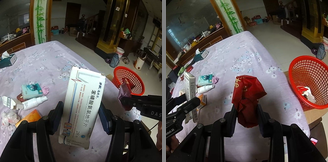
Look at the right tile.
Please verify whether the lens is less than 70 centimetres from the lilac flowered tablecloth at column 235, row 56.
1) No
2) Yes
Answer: 2
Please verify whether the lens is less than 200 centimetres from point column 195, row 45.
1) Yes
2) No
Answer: 1
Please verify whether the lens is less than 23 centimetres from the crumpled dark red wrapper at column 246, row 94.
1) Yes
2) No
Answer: 1
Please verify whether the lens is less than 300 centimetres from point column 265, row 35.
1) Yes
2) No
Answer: 1
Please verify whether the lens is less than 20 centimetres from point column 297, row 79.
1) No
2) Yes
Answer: 1
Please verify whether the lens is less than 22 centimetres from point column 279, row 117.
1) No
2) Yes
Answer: 2
